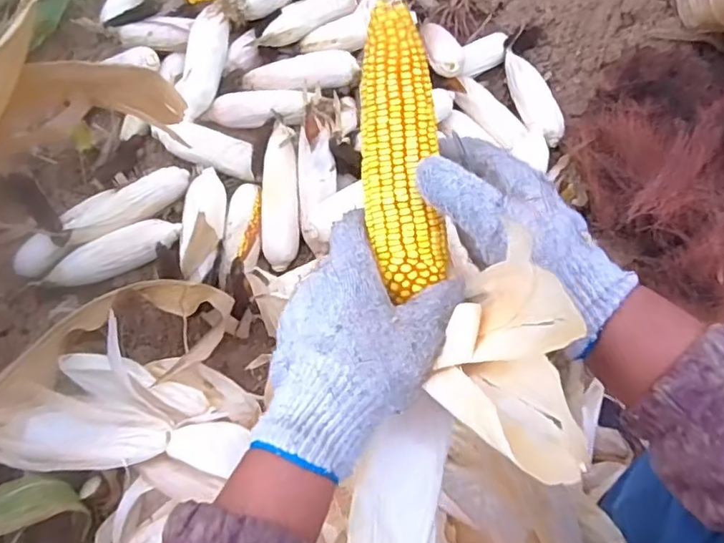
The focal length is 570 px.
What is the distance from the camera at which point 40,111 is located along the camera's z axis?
2.111 ft

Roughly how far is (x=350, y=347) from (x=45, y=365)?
1.898ft

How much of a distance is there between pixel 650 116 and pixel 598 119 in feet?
0.241

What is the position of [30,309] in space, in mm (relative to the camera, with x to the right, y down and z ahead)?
(-516, 56, 893)

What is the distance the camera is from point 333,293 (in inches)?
13.23

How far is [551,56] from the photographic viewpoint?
3.282 feet

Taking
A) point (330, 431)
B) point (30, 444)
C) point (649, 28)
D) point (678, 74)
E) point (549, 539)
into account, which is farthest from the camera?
point (649, 28)

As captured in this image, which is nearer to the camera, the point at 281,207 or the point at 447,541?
the point at 447,541

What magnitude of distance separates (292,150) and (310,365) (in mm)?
605

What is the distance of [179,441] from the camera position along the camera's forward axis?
0.706 metres

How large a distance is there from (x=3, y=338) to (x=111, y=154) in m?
0.326

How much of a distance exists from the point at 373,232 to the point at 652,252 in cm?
58.4

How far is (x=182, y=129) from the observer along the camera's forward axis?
91.1 cm

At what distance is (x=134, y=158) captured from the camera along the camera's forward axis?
37.35 inches

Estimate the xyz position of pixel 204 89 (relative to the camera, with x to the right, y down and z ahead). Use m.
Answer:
(-0.263, -0.304, 0.930)

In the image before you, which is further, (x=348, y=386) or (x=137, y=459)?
(x=137, y=459)

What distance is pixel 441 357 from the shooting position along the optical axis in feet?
1.074

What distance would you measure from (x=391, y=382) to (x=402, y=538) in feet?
0.273

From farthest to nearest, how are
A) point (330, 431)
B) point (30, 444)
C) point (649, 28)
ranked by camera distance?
point (649, 28), point (30, 444), point (330, 431)

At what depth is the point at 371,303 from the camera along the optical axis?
1.086ft

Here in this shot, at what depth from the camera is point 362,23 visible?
3.328 ft

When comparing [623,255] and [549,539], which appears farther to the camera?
[623,255]

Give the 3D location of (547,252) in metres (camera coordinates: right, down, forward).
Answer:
(0.105, -0.012, 0.326)
